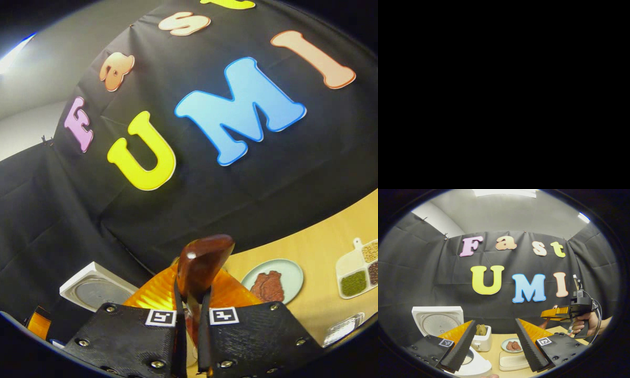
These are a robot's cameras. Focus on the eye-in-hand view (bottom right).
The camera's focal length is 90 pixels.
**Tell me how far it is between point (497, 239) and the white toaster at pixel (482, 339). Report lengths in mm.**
Roughly 1207 millimeters

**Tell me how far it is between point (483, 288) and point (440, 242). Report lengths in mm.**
Roughly 1046 millimeters

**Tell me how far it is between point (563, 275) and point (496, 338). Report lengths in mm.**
Roughly 1109 millimeters

